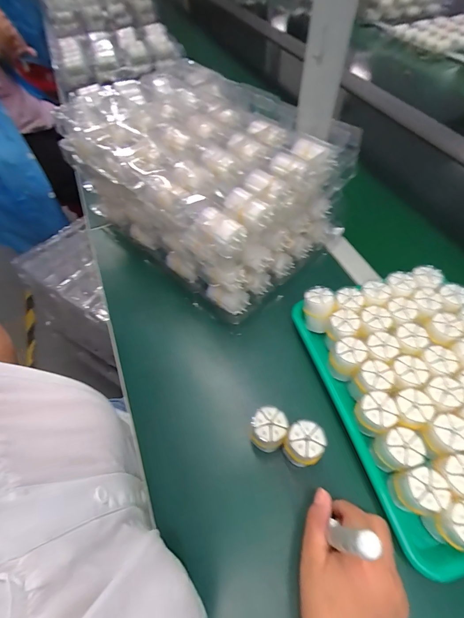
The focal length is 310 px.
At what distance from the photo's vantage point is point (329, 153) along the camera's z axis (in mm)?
452

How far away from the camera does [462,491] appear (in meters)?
0.295

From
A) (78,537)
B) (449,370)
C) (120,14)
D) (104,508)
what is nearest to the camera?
(78,537)

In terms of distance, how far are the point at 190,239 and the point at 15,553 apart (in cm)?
34.5

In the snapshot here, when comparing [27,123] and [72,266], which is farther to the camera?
[27,123]

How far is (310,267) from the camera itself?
0.525 meters

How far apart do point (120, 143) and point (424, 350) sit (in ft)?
1.803

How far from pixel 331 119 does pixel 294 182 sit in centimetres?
17.2

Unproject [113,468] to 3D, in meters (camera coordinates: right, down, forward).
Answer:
(-0.100, 0.135, 0.261)

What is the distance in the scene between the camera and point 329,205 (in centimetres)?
50.9

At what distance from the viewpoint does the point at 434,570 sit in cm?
29.5

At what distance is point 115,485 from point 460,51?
1.700 meters

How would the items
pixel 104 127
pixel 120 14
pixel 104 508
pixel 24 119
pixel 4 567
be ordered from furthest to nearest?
pixel 120 14 > pixel 24 119 > pixel 104 127 > pixel 104 508 > pixel 4 567

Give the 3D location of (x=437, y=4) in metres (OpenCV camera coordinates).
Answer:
(0.897, -1.332, 1.352)

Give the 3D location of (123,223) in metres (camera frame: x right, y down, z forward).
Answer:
(-0.209, -0.165, 0.597)

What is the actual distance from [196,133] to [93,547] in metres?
0.544

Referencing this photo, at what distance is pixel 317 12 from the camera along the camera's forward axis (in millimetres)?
388

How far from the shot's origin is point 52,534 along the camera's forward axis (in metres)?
0.190

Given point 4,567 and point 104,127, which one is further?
point 104,127

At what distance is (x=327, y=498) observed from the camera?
0.308 m

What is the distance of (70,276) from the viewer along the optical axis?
2.983ft

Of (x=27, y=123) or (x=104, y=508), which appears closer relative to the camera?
(x=104, y=508)

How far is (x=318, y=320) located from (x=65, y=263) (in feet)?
2.712
